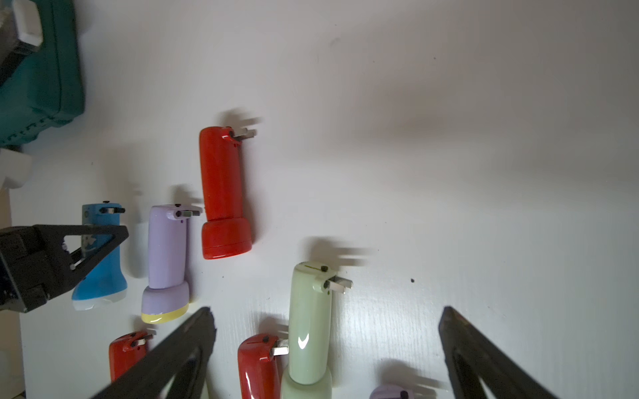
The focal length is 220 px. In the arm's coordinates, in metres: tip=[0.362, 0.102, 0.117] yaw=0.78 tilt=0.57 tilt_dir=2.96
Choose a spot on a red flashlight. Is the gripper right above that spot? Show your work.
Red flashlight: pixel (225, 229)
Going straight down, the gripper lands at: (368, 256)
Gap right in the picture: about -0.130 m
Gap up in the picture: about 0.020 m
Picture right, in the arm's axes = (cos(yaw), sin(yaw)) = (cos(0.78), sin(0.78)) = (0.711, 0.703)
Picture up, in the arm's axes = (-sin(yaw), cos(yaw)) = (-0.703, 0.711)
Move = gap right * picture right + gap up * picture up = -0.130 * (0.711, 0.703) + 0.020 * (-0.703, 0.711) = (-0.106, -0.077) m
New position = tip + move = (0.362, 0.102) + (-0.106, -0.077) = (0.256, 0.025) m
Distance to move = sqrt((-0.106)^2 + (-0.077)^2) = 0.131 m
Lined up (within 0.02 m)? 0.131 >= 0.02, so no
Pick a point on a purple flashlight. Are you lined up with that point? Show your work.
Purple flashlight: pixel (165, 295)
Going straight down, the gripper lands at: (368, 256)
Gap right in the picture: about -0.222 m
Gap up in the picture: about -0.056 m
Picture right, in the arm's axes = (cos(yaw), sin(yaw)) = (cos(0.78), sin(0.78)) = (0.711, 0.703)
Picture up, in the arm's axes = (-sin(yaw), cos(yaw)) = (-0.703, 0.711)
Move = gap right * picture right + gap up * picture up = -0.222 * (0.711, 0.703) + (-0.056) * (-0.703, 0.711) = (-0.118, -0.196) m
New position = tip + move = (0.362, 0.102) + (-0.118, -0.196) = (0.244, -0.094) m
Distance to move = sqrt((-0.118)^2 + (-0.196)^2) = 0.229 m
Lined up (within 0.02 m)? 0.229 >= 0.02, so no
